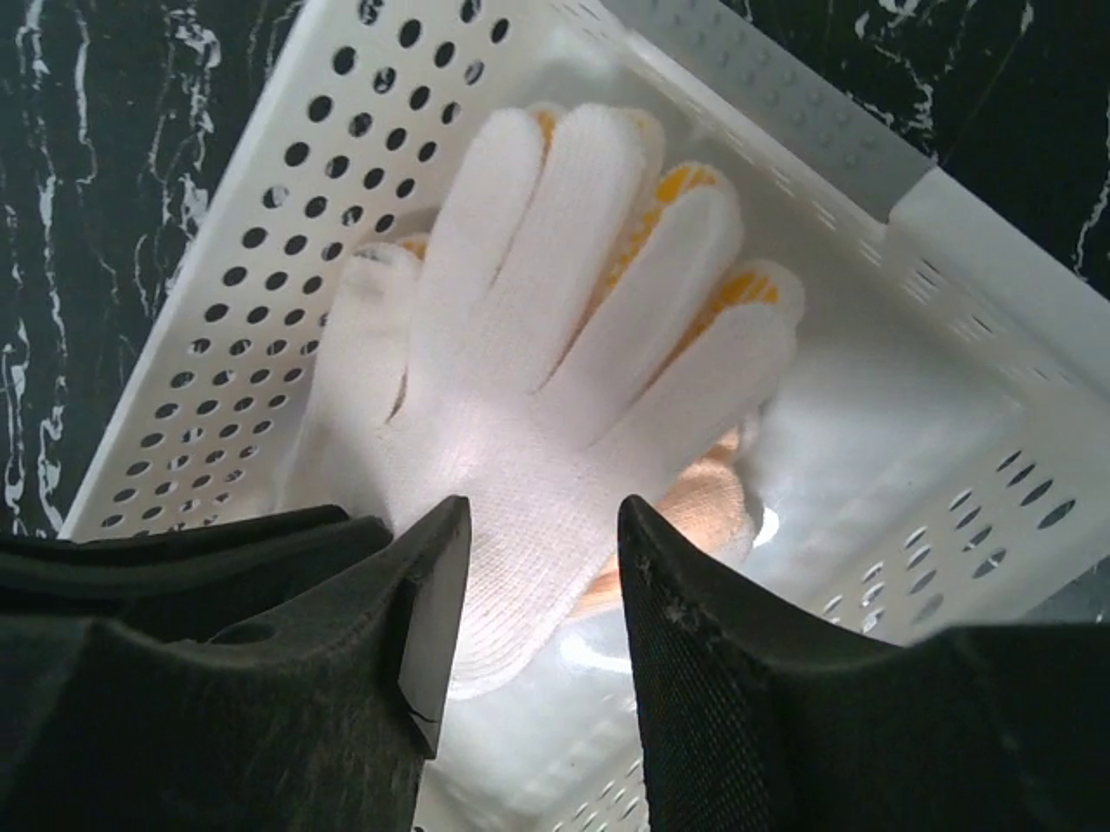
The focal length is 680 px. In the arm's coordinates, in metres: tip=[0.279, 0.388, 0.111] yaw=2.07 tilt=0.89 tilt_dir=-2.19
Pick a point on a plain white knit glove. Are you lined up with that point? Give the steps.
Plain white knit glove: pixel (533, 420)
Going straight down, the gripper lands at: (609, 487)
Offset right in the image ~ -0.029 m
Offset up in the image ~ 0.016 m
Image right, in the arm's axes = (cos(yaw), sin(yaw)) = (cos(2.07), sin(2.07)) = (-0.479, 0.878)
Image up, in the arm's axes = (-sin(yaw), cos(yaw)) = (-0.878, -0.479)
Move = offset right * image right + offset up * image up = -0.029 * (-0.479, 0.878) + 0.016 * (-0.878, -0.479) = (0.000, -0.033) m
Target = tip + move = (0.279, 0.388) + (0.000, -0.033) = (0.279, 0.355) m
Length of the move = sqrt(0.000**2 + (-0.033)**2) = 0.033 m
Lined up (within 0.02 m)? 0.033 >= 0.02, so no
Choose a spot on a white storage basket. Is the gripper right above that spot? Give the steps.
White storage basket: pixel (927, 468)
Going straight down, the gripper lands at: (609, 487)
Offset right in the image ~ 0.074 m
Offset up in the image ~ 0.003 m
Image right, in the arm's axes = (cos(yaw), sin(yaw)) = (cos(2.07), sin(2.07)) = (-0.479, 0.878)
Image up, in the arm's axes = (-sin(yaw), cos(yaw)) = (-0.878, -0.479)
Move = offset right * image right + offset up * image up = 0.074 * (-0.479, 0.878) + 0.003 * (-0.878, -0.479) = (-0.038, 0.064) m
Target = tip + move = (0.279, 0.388) + (-0.038, 0.064) = (0.241, 0.452) m
Length of the move = sqrt((-0.038)**2 + 0.064**2) = 0.074 m
Lined up (within 0.02 m)? 0.074 >= 0.02, so no
